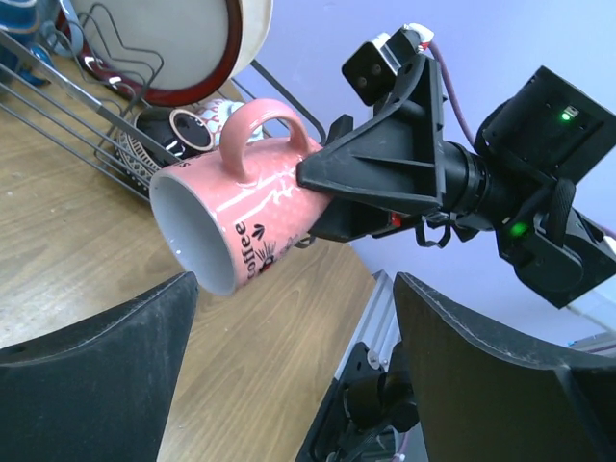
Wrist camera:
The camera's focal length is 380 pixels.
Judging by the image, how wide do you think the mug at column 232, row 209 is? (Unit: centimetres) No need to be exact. It's about 6 centimetres across.
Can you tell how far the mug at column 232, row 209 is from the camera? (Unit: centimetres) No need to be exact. 16 centimetres.
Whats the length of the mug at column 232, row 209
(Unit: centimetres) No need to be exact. 9 centimetres, roughly.
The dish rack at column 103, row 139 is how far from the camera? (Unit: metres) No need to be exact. It's roughly 0.38 metres from the lens.
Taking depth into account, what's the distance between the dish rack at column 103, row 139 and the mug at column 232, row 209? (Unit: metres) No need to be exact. My estimate is 0.29 metres.
